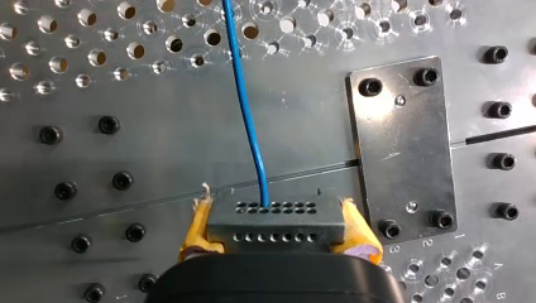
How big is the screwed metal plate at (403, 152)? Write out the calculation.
Actual span ≈ 9.7 cm
Opposite edges: (391, 64), (416, 237)
Apparent span = √((416 − 391)² + (237 − 64)²) = 175 px
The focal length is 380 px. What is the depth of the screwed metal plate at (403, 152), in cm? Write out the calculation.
Depth = focal length × actual span / apparent span = 380 × 9.7 / 175 = 21.1 cm
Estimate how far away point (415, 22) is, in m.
0.204
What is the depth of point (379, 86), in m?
0.201
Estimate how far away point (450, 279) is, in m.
0.229
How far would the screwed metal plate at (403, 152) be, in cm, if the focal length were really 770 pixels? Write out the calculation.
Depth = focal length × actual span / apparent span = 770 × 9.7 / 175 = 42.7 cm
